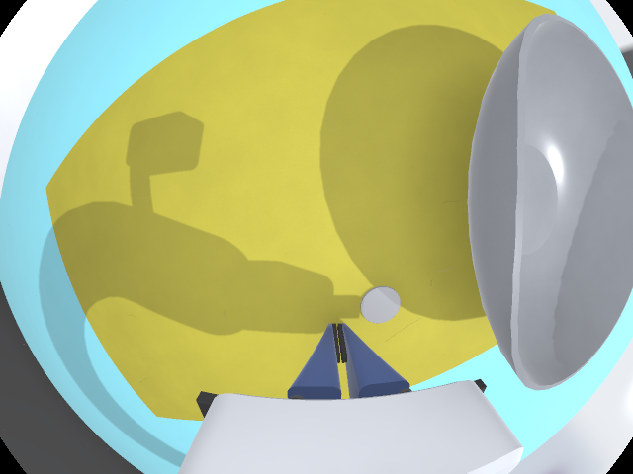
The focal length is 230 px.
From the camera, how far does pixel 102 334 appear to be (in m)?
0.147

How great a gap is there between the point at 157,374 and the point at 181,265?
4.89 inches

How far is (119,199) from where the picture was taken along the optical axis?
121 millimetres

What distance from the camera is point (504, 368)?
5.52 inches

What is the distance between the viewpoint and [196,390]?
0.492 feet

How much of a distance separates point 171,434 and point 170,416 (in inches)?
2.41

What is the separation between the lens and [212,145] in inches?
4.48

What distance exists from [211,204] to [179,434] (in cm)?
28.4

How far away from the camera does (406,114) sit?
4.23 inches

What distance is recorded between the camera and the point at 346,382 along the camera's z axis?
14.1 cm

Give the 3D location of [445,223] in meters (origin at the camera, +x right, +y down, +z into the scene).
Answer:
(0.073, -0.008, 0.118)

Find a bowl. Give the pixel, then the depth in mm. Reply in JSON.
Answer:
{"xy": [552, 200], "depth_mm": 107}

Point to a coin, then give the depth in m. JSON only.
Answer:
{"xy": [380, 304], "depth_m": 0.126}

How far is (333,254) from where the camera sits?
12.3 cm

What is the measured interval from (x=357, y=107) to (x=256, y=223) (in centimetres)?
8.2

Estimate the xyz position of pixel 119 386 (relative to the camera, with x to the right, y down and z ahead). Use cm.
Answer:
(-23.4, 17.8, 16.4)
